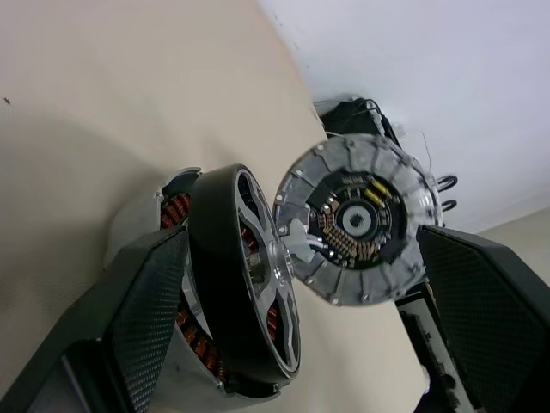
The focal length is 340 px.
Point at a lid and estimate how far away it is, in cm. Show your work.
Pixel: (356, 197)
Opposite edges: (338, 136), (380, 301)
Span in the image = √((380 − 338)² + (301 − 136)²) = 170 px
True span ≈ 9.4 cm
Depth = focal length × true span ÷ span in the image = 340 × 9.4 ÷ 170 = 18.8 cm
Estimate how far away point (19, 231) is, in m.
0.099
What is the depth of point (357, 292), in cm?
18.6
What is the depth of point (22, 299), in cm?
9.3
